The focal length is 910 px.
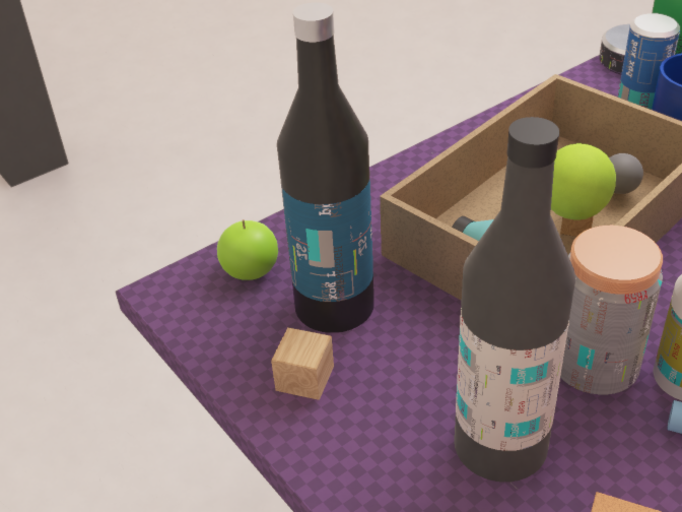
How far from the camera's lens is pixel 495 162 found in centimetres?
100.5

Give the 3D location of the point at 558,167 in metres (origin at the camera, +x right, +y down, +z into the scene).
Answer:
(0.205, -0.084, 0.855)

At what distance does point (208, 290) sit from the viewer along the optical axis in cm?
89.8

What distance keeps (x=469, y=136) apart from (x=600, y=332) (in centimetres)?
30.0

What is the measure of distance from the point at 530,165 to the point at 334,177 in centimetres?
22.2

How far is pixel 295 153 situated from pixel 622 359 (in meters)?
0.31

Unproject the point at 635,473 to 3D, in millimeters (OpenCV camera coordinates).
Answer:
(232, 171, 712)

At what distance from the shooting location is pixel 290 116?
727 millimetres

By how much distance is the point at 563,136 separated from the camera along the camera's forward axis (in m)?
1.06

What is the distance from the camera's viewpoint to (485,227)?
2.847ft

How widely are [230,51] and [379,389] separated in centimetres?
217.5

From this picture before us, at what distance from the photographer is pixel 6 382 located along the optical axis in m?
1.81

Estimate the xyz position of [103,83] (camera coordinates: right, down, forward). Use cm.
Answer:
(-69.6, -50.3, 268.7)

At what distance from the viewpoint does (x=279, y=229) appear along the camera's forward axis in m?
0.96

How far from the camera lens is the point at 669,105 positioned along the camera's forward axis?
3.174ft

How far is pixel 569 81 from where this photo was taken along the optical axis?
102.0cm

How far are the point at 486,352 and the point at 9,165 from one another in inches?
75.13
